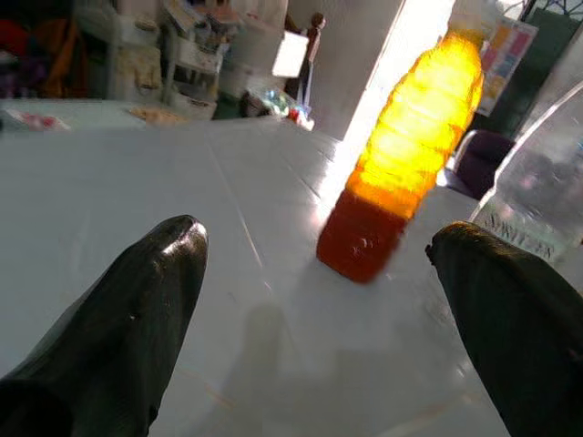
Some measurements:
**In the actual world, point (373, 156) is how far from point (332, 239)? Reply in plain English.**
Point (373, 156) and point (332, 239) sit about 7.0 centimetres from each other.

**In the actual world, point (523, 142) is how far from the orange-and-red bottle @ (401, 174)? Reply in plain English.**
Point (523, 142) and the orange-and-red bottle @ (401, 174) sit about 8.4 centimetres from each other.

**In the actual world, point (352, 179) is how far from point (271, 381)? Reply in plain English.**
Point (352, 179) and point (271, 381) sit about 15.4 centimetres from each other.

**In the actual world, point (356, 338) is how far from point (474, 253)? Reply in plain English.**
Point (356, 338) and point (474, 253) sit about 15.2 centimetres from each other.

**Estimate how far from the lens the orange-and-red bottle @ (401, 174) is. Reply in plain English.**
The orange-and-red bottle @ (401, 174) has a depth from the camera of 24.9 centimetres.

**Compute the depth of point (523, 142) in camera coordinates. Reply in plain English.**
The camera sees point (523, 142) at a depth of 24.7 centimetres.

